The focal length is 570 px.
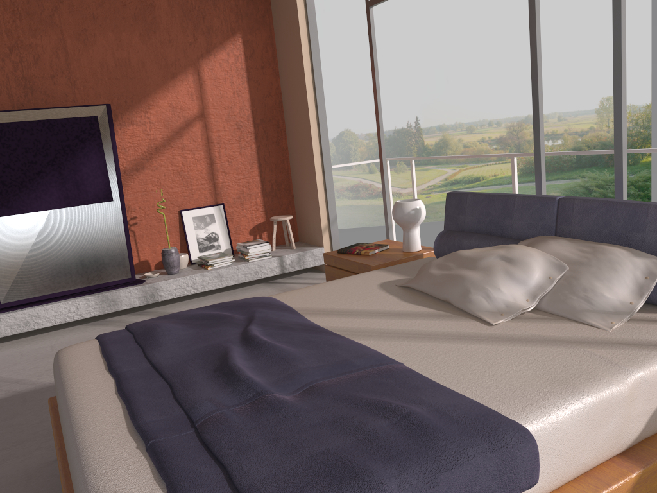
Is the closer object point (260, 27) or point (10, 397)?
point (10, 397)

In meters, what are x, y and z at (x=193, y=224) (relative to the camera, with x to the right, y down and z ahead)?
(-1.35, -0.22, 5.71)

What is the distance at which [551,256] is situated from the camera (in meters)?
2.47

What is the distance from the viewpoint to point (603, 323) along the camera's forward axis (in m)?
2.13

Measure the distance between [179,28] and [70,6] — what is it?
96 centimetres

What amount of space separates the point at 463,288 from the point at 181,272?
348 cm

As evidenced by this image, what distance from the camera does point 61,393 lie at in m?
2.12

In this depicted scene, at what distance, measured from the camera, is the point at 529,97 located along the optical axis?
20.9 meters

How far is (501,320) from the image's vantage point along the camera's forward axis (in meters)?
2.29

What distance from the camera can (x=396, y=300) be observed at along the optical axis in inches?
108

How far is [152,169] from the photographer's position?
5496 millimetres

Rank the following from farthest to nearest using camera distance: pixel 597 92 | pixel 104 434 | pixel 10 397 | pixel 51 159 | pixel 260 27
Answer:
pixel 597 92 → pixel 260 27 → pixel 51 159 → pixel 10 397 → pixel 104 434

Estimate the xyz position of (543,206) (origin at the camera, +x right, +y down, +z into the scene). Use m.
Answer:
(1.10, -0.20, 2.91)

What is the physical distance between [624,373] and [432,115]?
68.3 feet

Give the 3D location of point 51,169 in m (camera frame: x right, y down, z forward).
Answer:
(-2.28, -0.63, 4.69)

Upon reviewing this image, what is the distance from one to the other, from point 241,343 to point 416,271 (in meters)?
1.32

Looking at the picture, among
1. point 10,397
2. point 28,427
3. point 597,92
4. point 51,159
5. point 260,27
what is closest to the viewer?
point 28,427

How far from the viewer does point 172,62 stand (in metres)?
5.47

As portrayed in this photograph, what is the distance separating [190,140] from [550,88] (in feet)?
60.4

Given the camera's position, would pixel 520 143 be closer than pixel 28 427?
No

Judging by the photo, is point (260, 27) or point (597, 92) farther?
point (597, 92)

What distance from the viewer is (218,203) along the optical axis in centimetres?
585

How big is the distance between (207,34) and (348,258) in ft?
10.2
